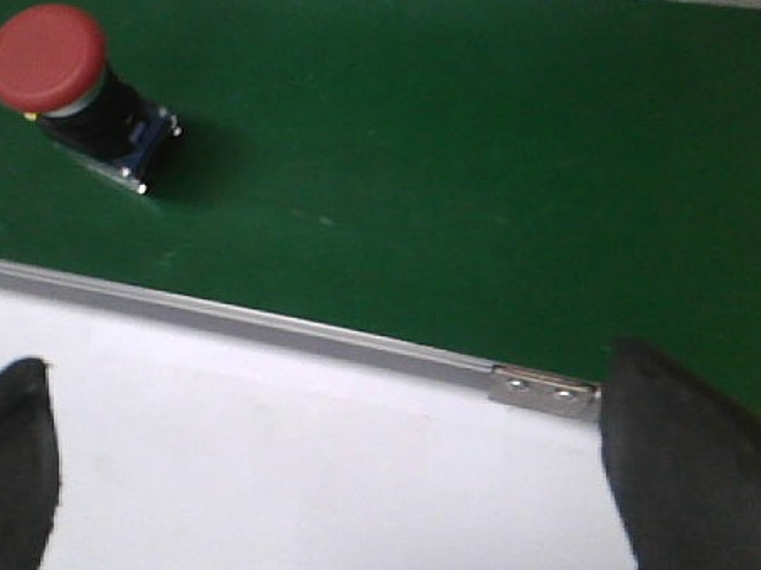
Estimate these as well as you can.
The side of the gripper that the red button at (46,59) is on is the left.
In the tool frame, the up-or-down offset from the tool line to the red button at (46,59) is 2.1 cm up.
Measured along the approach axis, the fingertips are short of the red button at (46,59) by 13.9 cm.
